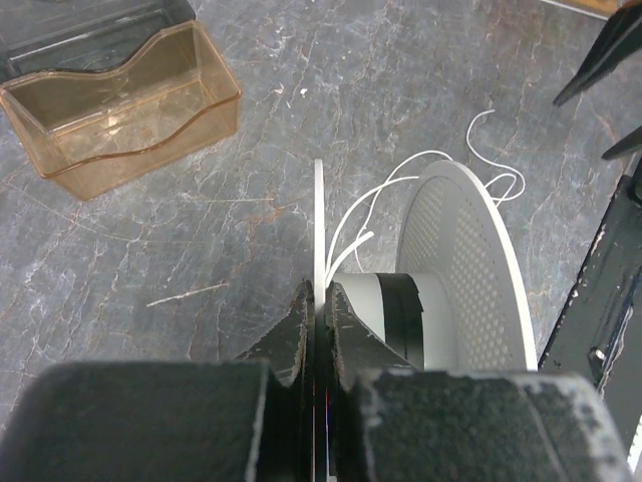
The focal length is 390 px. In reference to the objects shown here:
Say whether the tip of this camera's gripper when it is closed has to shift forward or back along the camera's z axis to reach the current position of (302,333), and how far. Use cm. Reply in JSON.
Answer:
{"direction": "back", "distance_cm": 5.3}

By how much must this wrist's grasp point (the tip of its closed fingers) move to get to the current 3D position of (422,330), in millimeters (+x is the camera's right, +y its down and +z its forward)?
(43, 19, 20)

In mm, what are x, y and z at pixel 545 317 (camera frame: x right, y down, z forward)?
(224, 78, 401)

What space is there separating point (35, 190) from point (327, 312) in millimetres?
339

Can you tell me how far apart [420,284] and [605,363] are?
0.337 m

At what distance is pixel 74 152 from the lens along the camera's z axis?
1.134 feet

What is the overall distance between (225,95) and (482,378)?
1.188ft

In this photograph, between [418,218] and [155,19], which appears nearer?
[418,218]

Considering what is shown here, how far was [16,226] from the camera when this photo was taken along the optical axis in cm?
32.4

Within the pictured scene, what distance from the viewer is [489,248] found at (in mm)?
140

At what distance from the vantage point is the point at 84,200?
337 mm

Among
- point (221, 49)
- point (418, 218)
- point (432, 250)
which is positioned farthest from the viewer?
point (221, 49)

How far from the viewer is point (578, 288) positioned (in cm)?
41.6

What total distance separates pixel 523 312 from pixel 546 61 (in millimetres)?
488

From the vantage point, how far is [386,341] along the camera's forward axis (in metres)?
0.164

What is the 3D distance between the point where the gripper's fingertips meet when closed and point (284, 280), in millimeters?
212

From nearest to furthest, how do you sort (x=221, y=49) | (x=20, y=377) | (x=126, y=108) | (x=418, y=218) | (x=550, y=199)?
(x=418, y=218), (x=20, y=377), (x=126, y=108), (x=221, y=49), (x=550, y=199)

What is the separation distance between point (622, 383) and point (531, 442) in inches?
18.95

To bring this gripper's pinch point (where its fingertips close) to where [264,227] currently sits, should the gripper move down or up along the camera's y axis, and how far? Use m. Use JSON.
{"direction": "up", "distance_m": 0.033}

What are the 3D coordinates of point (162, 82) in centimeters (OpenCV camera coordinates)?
(-15.7, -15.1, 37.1)

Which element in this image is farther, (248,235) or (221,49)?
(221,49)

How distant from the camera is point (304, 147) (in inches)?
15.45

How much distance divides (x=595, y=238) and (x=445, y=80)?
245mm

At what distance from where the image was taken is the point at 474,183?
0.151 m

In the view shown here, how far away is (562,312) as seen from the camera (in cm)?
40.8

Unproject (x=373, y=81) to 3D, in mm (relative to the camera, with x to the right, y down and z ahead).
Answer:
(50, -174, 427)

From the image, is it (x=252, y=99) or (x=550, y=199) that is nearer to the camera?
(x=252, y=99)
